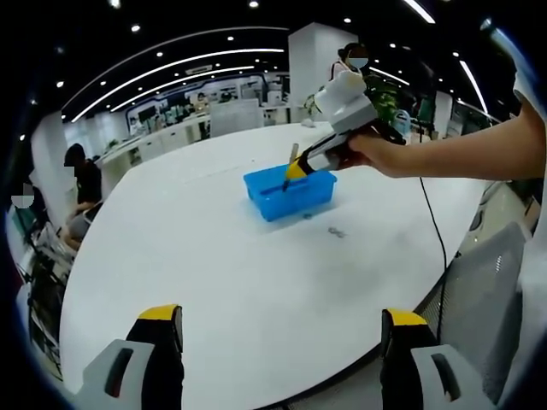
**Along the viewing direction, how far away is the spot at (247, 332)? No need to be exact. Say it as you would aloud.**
nineteen centimetres

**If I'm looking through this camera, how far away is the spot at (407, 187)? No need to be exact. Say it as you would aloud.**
forty-three centimetres

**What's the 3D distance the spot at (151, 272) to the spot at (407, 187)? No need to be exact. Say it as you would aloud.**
sixty-five centimetres

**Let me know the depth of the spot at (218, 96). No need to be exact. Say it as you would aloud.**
three hundred ninety-nine centimetres

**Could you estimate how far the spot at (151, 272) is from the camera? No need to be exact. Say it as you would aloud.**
twenty-five centimetres

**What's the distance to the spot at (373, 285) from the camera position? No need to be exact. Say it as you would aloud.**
twenty-two centimetres

